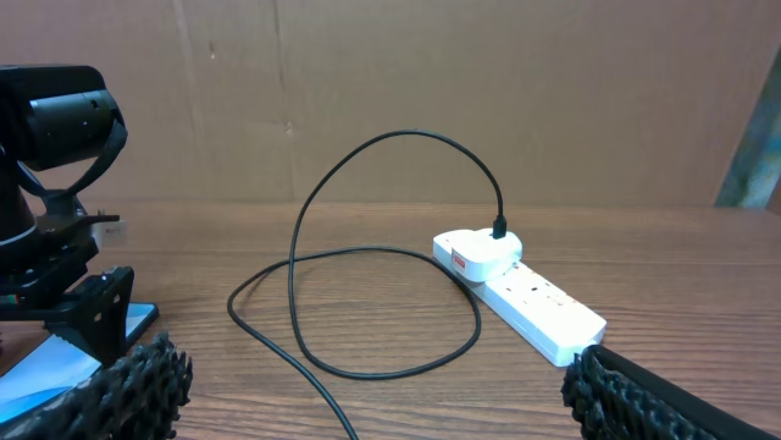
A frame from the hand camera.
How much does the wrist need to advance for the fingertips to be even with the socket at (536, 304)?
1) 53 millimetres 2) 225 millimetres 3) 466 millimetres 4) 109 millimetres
2) 225 millimetres
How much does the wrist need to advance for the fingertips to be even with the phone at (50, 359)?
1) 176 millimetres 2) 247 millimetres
1) 176 millimetres
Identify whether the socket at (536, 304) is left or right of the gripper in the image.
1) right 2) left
1) right
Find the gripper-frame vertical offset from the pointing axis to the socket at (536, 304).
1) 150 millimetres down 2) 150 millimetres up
1) 150 millimetres down
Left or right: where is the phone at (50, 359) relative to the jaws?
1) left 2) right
1) left
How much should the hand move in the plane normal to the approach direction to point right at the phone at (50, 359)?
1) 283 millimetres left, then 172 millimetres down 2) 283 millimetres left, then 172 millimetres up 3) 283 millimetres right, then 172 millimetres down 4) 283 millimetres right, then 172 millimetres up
1) 283 millimetres left, then 172 millimetres down
